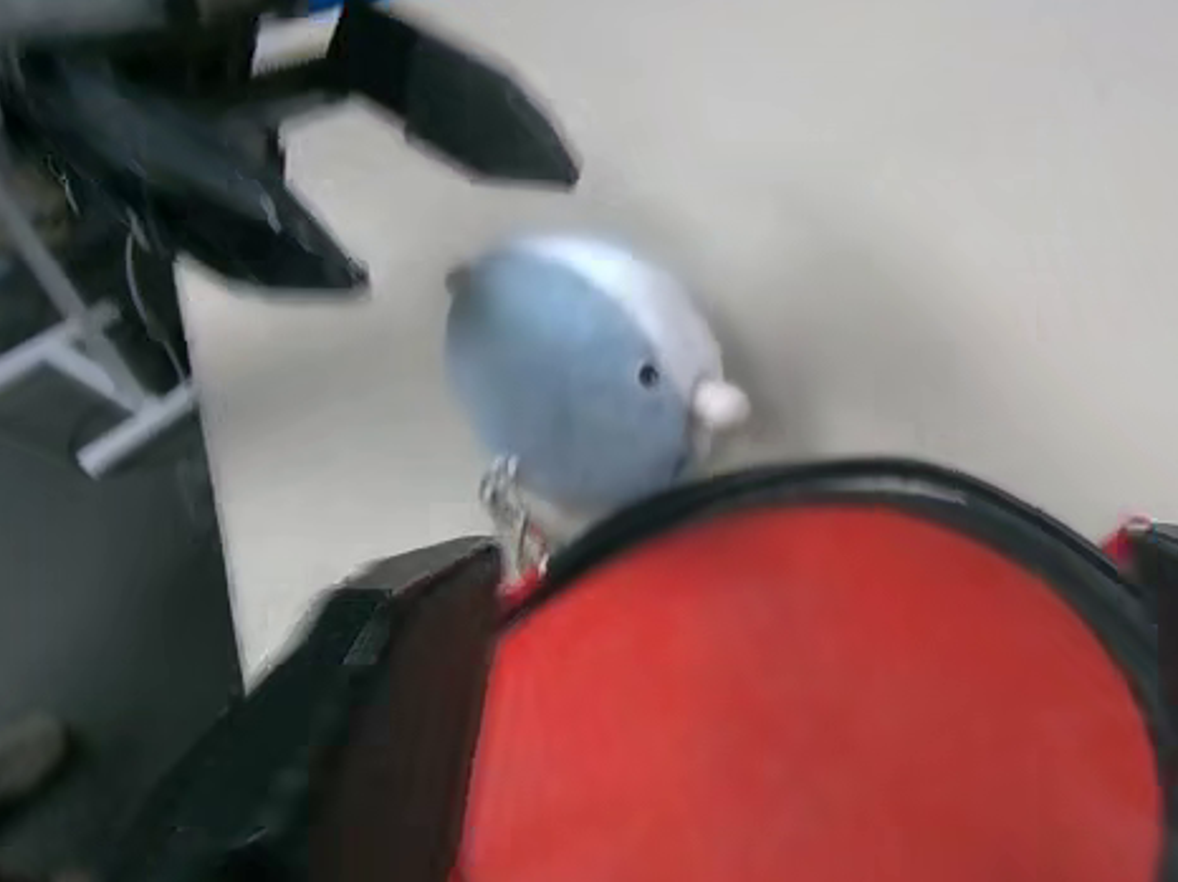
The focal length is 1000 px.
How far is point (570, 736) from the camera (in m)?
0.21
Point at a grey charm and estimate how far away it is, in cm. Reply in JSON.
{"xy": [580, 370], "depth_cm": 24.7}
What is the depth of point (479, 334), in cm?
25.7
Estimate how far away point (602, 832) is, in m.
0.20
